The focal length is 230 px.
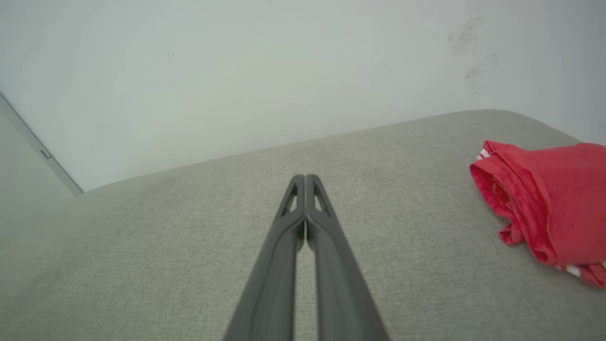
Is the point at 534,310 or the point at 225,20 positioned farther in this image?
the point at 225,20

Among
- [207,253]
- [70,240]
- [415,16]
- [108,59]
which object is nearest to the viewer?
[207,253]

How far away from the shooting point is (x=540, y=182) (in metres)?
0.184

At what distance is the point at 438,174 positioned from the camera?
293mm

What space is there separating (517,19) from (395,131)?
420 millimetres

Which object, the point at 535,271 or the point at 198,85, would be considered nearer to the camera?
the point at 535,271

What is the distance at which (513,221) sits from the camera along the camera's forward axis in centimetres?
19.6

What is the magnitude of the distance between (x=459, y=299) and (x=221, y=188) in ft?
1.132

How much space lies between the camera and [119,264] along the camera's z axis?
11.67 inches

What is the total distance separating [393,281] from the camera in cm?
19.6

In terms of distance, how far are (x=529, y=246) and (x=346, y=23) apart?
0.547 metres

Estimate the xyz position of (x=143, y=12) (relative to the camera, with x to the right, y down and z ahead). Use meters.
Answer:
(-0.402, -0.395, 0.577)

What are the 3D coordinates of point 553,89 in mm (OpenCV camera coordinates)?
(636, -195, 556)

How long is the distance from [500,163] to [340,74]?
0.454m

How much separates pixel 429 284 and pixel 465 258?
0.041 meters

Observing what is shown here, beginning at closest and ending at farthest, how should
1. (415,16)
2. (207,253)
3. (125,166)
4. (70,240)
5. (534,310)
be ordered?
1. (534,310)
2. (207,253)
3. (70,240)
4. (415,16)
5. (125,166)

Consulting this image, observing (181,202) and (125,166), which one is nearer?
(181,202)

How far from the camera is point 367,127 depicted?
2.172 feet

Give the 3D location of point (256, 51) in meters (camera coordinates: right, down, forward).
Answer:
(-0.116, -0.296, 0.594)

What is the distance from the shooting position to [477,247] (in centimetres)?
20.2

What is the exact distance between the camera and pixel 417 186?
11.09 inches

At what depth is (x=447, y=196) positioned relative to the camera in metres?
0.257

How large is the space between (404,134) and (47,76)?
104.4 centimetres
